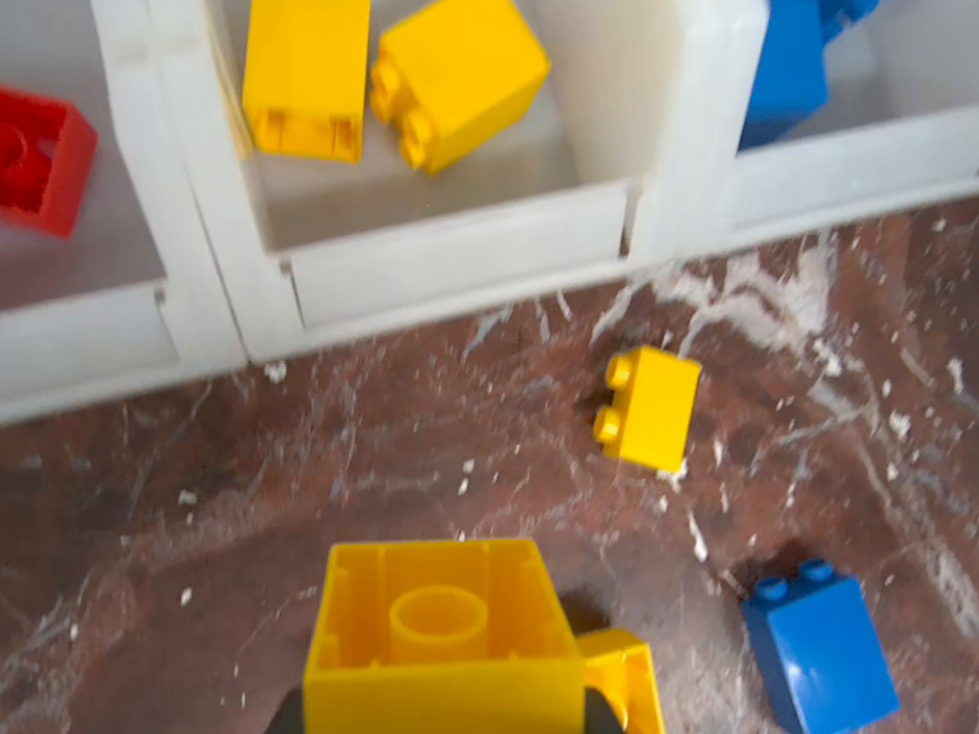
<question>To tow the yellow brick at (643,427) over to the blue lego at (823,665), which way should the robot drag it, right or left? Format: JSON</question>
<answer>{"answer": "right"}</answer>
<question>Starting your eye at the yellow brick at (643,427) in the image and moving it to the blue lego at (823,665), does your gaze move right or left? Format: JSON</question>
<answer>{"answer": "right"}</answer>
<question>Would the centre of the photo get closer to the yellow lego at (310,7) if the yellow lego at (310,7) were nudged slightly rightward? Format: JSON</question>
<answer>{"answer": "yes"}</answer>
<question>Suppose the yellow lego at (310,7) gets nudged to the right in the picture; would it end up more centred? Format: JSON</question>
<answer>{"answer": "yes"}</answer>
